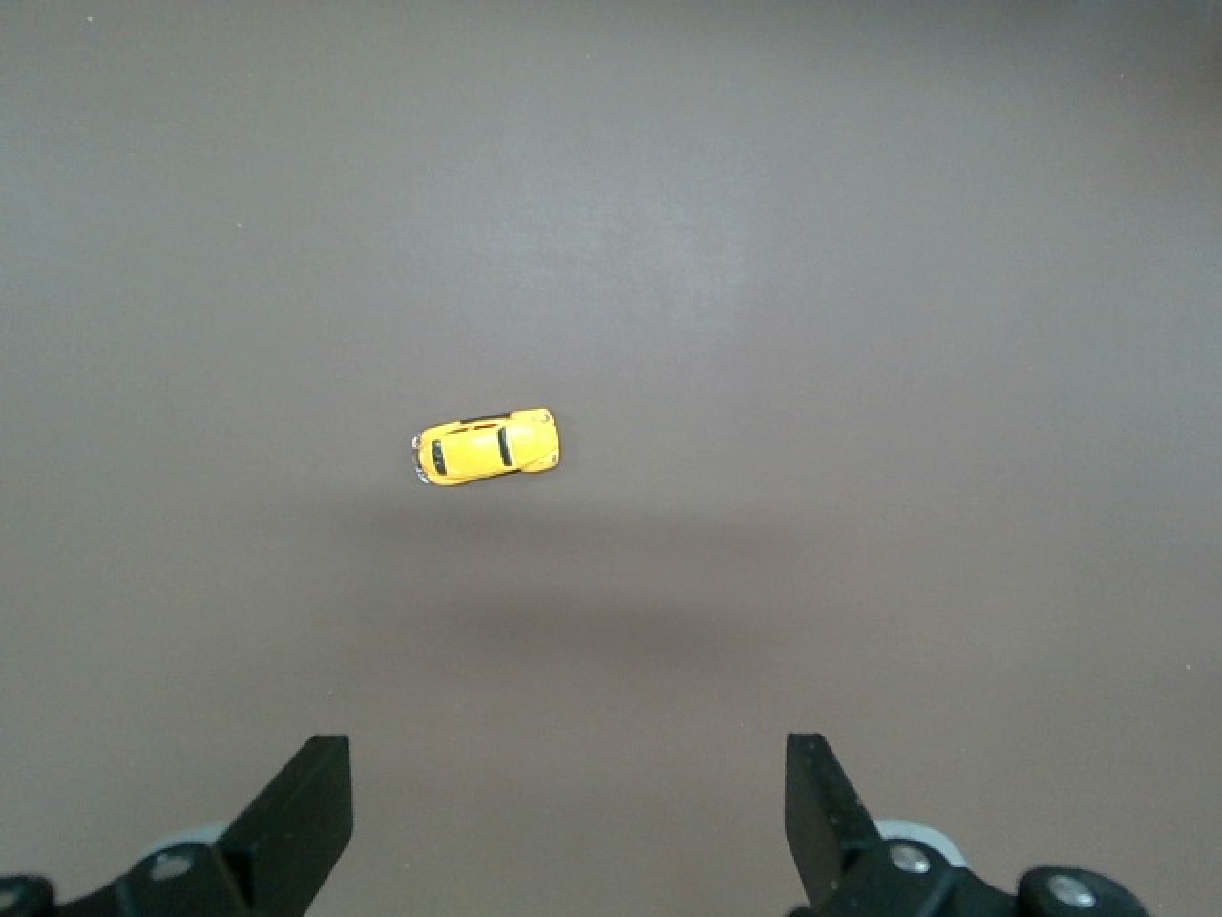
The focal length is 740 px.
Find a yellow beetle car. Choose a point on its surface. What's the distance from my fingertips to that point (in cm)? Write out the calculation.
Where the fingertips would meet: pixel (570, 746), depth: about 16.4 cm
Yellow beetle car: pixel (520, 440), depth: about 54.3 cm
Forward = object depth - fingertip depth = 54.3 - 16.4 = 37.9 cm
Right of the fingertips: about -6.0 cm
Down from the fingertips: about -8.2 cm
Straight-line distance = sqrt(forward^2 + right^2 + down^2) = sqrt(37.9^2 + (-6.0)^2 + (-8.2)^2) = 39.2 cm
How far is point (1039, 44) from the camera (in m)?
0.534
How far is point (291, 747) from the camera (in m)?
0.604
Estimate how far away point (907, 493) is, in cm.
58.3
